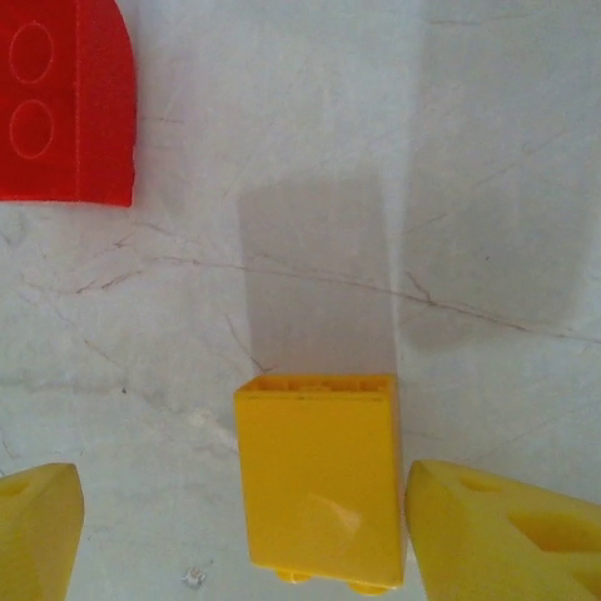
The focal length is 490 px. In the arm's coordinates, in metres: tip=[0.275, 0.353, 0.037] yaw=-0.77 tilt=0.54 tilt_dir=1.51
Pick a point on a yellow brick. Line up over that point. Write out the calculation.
Yellow brick: pixel (319, 476)
Going straight down, the gripper lands at: (257, 471)
Gap right in the image ≈ 0.013 m
Gap up in the image ≈ 0.001 m
Image right, in the arm's axes = (cos(yaw), sin(yaw)) = (cos(-0.77), sin(-0.77)) = (0.718, -0.696)
Image up, in the arm's axes = (-sin(yaw), cos(yaw)) = (0.696, 0.718)
Move = gap right × image right + gap up × image up = 0.013 × (0.718, -0.696) + 0.001 × (0.696, 0.718) = (0.010, -0.008) m
Goal = tip + move = (0.275, 0.353) + (0.010, -0.008) = (0.285, 0.345) m
Length of the move = √(0.010² + (-0.008)²) = 0.013 m
Lined up already (within 0.02 m)? 0.013 < 0.02, so yes
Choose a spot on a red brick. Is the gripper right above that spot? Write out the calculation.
Red brick: pixel (51, 100)
Going straight down, the gripper lands at: (257, 471)
Gap right in the image ≈ -0.043 m
Gap up in the image ≈ 0.078 m
Image right, in the arm's axes = (cos(yaw), sin(yaw)) = (cos(-0.77), sin(-0.77)) = (0.718, -0.696)
Image up, in the arm's axes = (-sin(yaw), cos(yaw)) = (0.696, 0.718)
Move = gap right × image right + gap up × image up = -0.043 × (0.718, -0.696) + 0.078 × (0.696, 0.718) = (0.023, 0.086) m
Goal = tip + move = (0.275, 0.353) + (0.023, 0.086) = (0.298, 0.439) m
Length of the move = √(0.023² + 0.086²) = 0.089 m
Lined up (within 0.02 m)? 0.089 ≥ 0.02, so no
